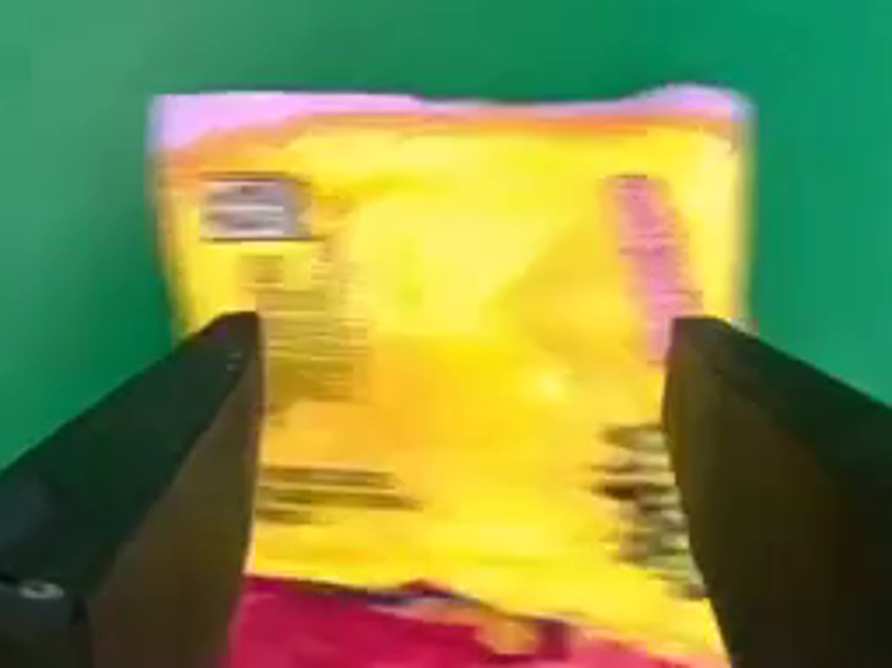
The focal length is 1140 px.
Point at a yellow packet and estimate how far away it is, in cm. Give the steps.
Position in the image: (470, 246)
Endpoints: (441, 590), (453, 107)
Apparent span = sqrt((453 - 441)^2 + (590 - 107)^2) = 483 px
Real span: about 6.3 cm
Depth = focal length * real span / apparent span = 1140 * 6.3 / 483 = 14.9 cm
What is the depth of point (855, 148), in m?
0.166
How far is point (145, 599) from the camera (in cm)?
6.8
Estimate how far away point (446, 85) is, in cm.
16.1
